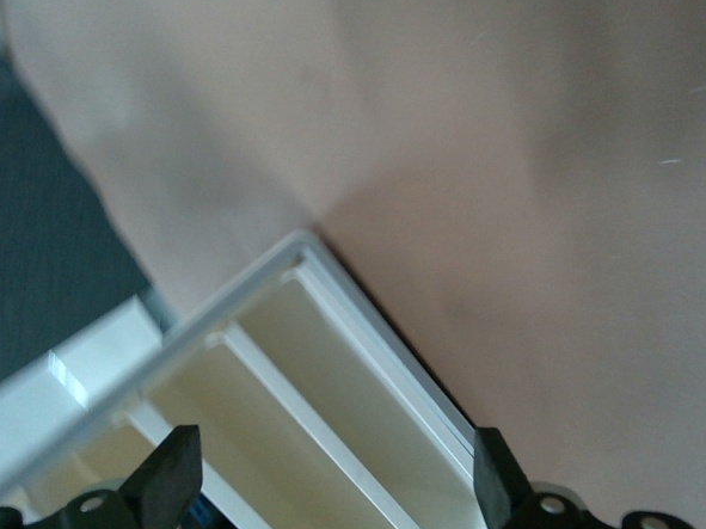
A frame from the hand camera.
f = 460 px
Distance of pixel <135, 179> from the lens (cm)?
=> 51.0 cm.
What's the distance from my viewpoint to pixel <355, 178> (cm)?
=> 27.7 cm.
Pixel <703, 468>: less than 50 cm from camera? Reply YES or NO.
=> YES.
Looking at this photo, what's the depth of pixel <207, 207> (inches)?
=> 17.0 in.
